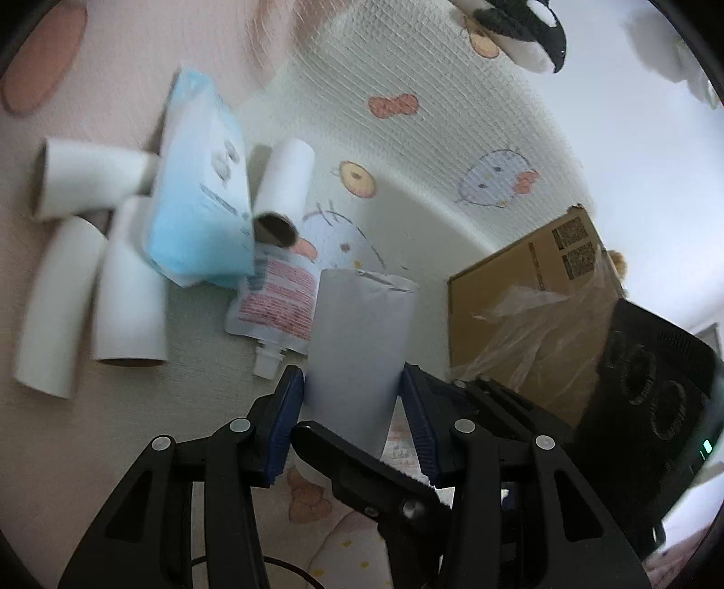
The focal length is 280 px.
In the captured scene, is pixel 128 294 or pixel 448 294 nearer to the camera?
pixel 128 294

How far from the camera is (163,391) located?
0.134 meters

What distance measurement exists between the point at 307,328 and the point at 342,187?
0.577ft

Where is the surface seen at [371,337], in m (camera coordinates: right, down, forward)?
(0.005, 0.014, 0.103)

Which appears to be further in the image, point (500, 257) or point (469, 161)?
point (469, 161)

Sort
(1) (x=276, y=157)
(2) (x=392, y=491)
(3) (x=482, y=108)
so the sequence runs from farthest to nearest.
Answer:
(3) (x=482, y=108)
(1) (x=276, y=157)
(2) (x=392, y=491)

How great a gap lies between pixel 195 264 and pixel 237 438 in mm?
96

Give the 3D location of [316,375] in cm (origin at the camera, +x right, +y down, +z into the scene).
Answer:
(-1.7, 3.1, 11.0)

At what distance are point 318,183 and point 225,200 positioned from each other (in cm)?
14.7

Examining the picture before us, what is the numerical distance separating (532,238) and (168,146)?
12.47 inches

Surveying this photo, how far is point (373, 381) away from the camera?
0.347 ft

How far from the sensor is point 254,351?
17.9 cm

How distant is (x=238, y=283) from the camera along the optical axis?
0.173 m

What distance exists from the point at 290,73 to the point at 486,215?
1.206ft

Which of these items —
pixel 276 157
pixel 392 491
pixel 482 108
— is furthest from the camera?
pixel 482 108

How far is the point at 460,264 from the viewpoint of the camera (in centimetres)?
37.6

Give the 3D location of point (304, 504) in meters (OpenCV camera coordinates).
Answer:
(-0.037, 0.143, 0.156)

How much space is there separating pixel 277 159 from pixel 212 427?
0.692ft

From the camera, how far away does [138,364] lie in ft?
0.421

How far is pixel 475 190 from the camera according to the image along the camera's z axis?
0.379 metres

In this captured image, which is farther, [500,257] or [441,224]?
[441,224]

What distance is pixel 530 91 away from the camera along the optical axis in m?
0.226

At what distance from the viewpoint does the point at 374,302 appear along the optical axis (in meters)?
0.101
